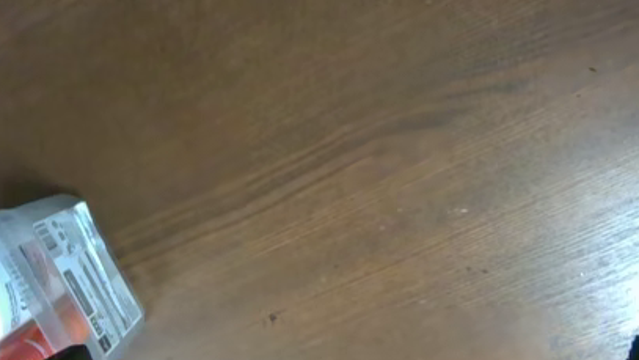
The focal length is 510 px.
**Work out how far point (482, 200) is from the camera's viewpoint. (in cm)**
33.5 cm

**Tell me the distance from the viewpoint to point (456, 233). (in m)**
0.341 m

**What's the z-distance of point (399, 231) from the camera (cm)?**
34.5 cm

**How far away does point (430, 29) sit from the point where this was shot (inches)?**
12.5 in

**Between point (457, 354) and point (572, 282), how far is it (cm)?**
9.4 cm

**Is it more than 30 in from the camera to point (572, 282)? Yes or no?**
No

